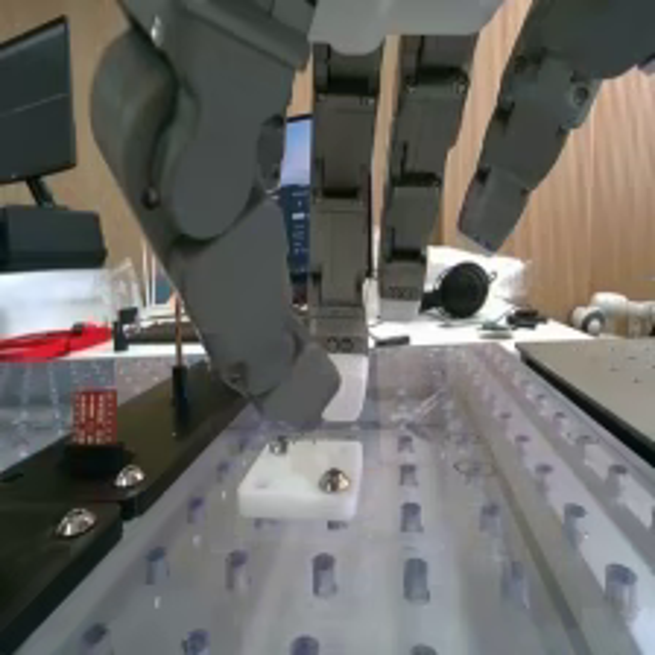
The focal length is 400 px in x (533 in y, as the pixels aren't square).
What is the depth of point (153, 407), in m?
0.219
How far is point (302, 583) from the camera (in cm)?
10.3
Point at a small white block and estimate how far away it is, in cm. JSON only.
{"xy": [282, 486], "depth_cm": 13.3}
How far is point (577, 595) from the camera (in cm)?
9.5
